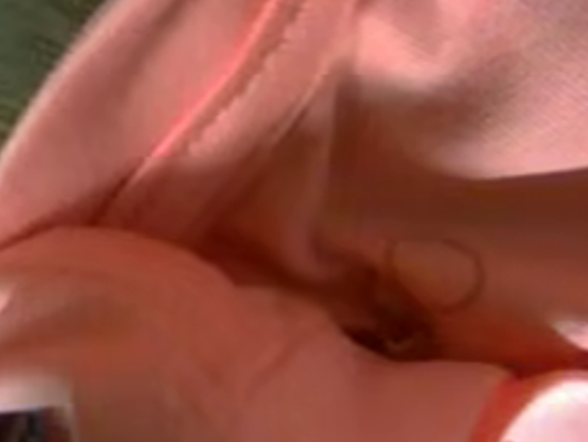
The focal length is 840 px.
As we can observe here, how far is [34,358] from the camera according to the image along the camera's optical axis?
75mm

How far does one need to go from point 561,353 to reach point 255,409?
2.9cm

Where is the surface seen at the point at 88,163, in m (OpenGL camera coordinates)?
(-0.019, 0.005, -0.073)

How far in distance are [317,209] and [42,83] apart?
0.089ft

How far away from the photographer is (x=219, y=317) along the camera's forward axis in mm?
76

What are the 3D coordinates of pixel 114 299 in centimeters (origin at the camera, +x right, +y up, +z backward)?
(-1.6, -0.7, -7.5)

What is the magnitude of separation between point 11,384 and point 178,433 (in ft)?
0.053

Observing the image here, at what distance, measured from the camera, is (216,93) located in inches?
2.72

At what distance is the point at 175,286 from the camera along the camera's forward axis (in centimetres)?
7.6

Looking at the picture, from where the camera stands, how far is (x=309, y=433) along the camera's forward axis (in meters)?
0.076

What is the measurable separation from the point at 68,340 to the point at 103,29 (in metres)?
0.029

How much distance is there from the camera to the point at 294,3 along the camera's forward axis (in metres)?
0.065

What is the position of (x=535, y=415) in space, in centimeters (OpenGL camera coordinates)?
(2.2, -1.8, -8.7)

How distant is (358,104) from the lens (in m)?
0.071

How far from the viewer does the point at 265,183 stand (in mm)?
76

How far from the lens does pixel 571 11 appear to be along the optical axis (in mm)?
65

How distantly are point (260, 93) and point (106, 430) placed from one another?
32 millimetres
